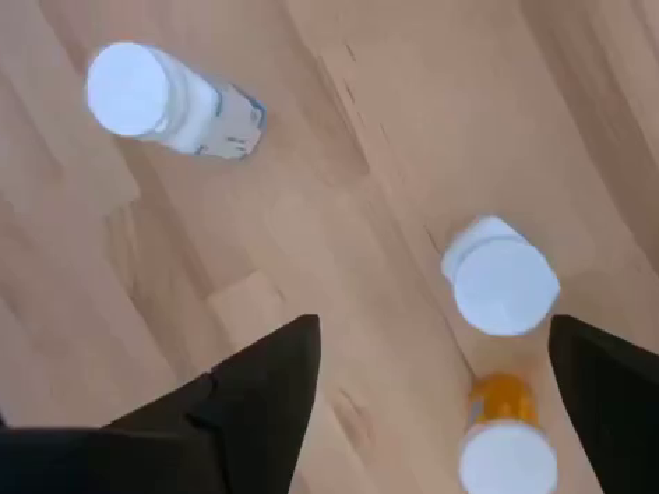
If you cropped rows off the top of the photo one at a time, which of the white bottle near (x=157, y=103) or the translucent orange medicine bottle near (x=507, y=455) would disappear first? the white bottle
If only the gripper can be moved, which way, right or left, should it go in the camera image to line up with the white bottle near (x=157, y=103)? left
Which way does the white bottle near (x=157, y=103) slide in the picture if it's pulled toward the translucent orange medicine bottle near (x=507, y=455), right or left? right
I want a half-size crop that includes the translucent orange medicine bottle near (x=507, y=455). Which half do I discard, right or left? left
